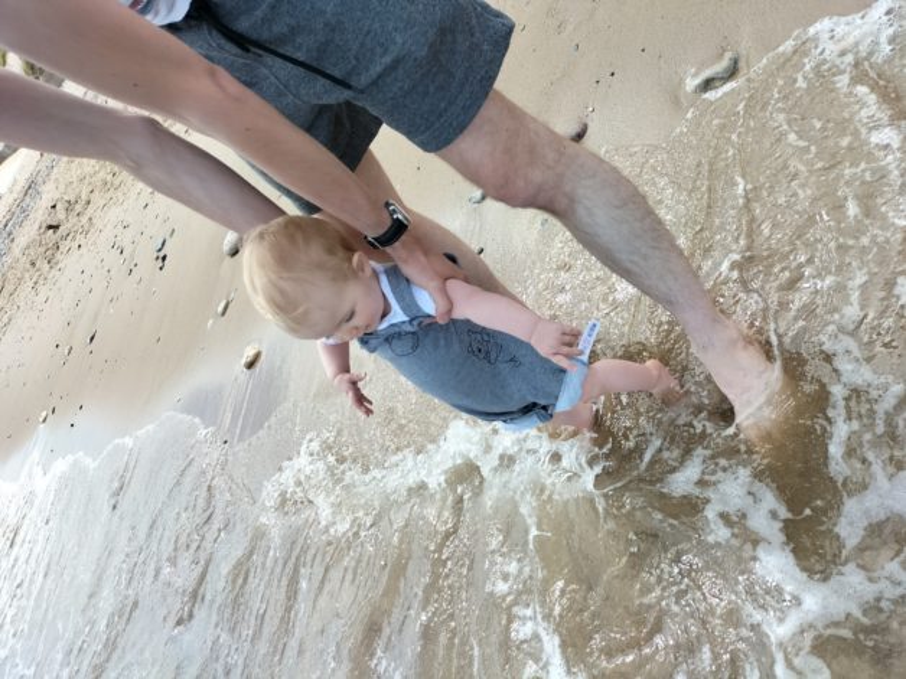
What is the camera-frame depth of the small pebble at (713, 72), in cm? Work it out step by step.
Opposite edges: (686, 91), (739, 56)
True span across the view ≈ 21.5 cm
Apparent span = √((739 - 686)² + (91 - 56)²) = 64 px
Focal length ≈ 710 px
Distance from the camera = focal length · true span / apparent span = 710 · 21.5 / 64 = 238.5 cm
